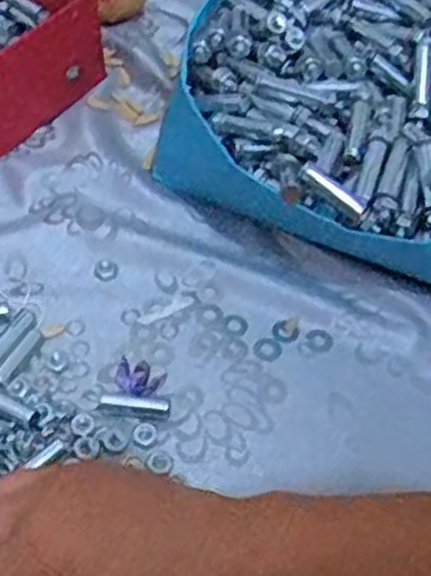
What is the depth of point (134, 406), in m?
0.45
